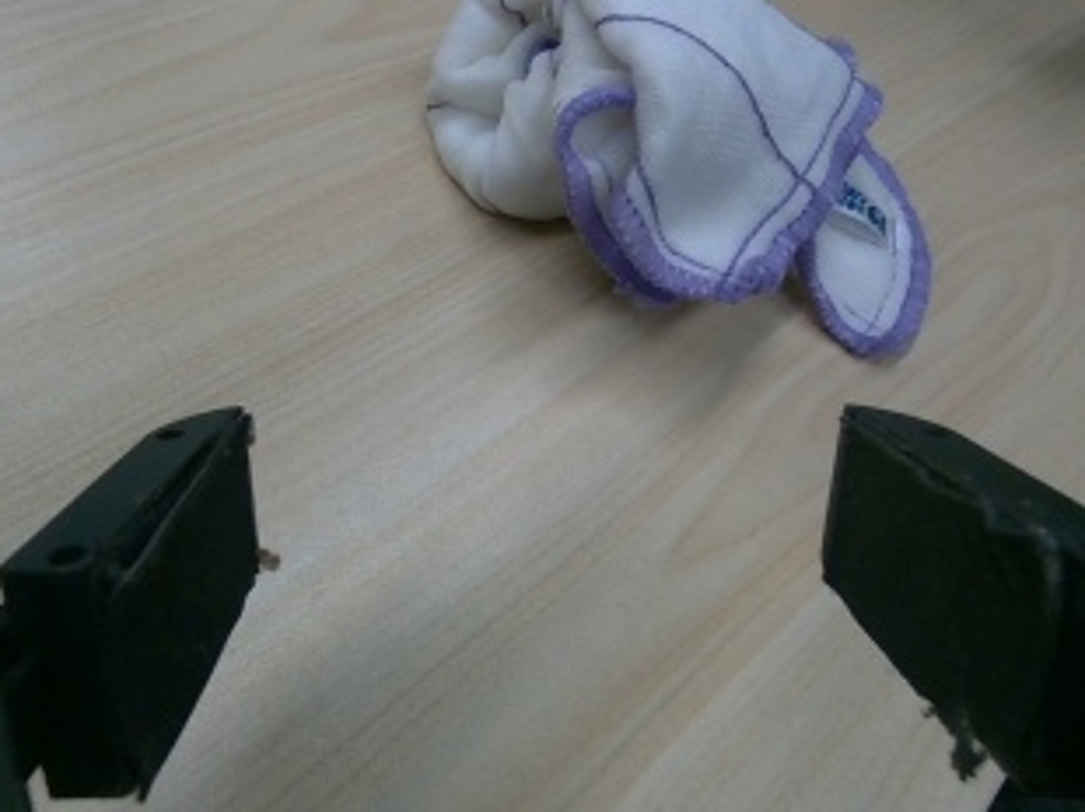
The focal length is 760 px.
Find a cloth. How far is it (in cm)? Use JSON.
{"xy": [645, 110], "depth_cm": 15.8}
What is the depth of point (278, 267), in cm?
17.6
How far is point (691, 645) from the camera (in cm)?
14.2
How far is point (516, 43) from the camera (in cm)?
19.8
